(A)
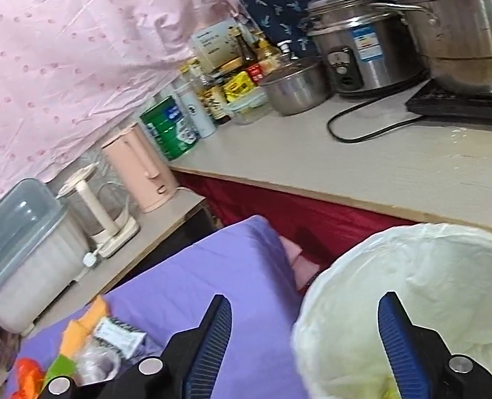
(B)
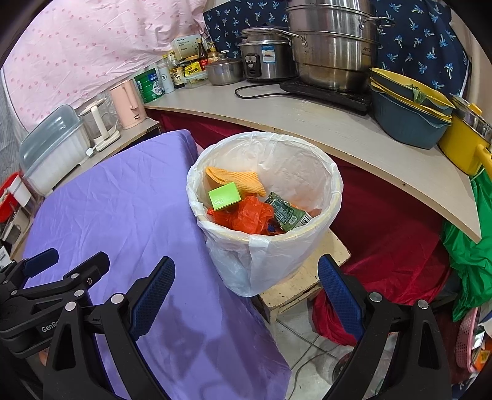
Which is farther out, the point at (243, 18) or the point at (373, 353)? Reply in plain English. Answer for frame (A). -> I'd go with the point at (243, 18).
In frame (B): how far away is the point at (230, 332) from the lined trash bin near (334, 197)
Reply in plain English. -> Roughly 22.1 centimetres in a straight line.
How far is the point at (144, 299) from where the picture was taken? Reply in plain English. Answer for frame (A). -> Its depth is about 53.1 centimetres.
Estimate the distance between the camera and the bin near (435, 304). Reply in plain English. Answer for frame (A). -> Roughly 36.1 centimetres from the viewpoint.
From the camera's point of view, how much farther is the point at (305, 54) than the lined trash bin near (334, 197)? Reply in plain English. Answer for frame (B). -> The gap is 12.7 centimetres.
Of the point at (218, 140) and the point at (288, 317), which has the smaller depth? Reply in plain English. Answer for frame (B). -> The point at (218, 140) is closest.
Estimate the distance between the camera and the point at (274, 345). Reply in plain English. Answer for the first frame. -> It's 33.8 centimetres away.
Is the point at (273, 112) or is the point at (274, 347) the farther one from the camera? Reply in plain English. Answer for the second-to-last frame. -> The point at (273, 112) sits farther back.
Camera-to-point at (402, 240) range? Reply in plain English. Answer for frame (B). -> Around 37.2 centimetres.
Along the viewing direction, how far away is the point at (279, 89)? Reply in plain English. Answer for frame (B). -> 57.9 centimetres.
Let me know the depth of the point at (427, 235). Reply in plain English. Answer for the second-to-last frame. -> That's 31.7 centimetres.
